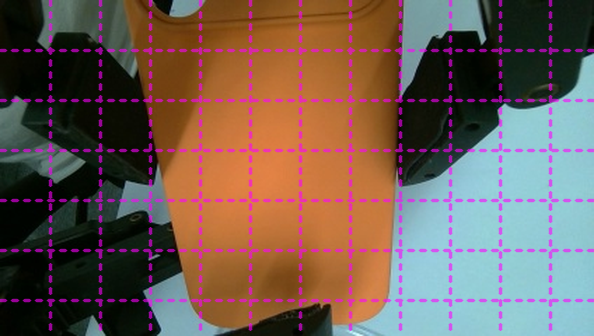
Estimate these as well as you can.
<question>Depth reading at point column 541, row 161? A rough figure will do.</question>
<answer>19 cm</answer>
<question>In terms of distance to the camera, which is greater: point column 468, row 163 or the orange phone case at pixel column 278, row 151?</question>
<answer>point column 468, row 163</answer>
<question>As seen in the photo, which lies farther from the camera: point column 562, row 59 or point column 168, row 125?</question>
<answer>point column 168, row 125</answer>
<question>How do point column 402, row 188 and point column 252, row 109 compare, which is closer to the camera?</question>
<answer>point column 252, row 109</answer>
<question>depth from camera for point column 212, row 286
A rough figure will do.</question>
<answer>10 cm</answer>
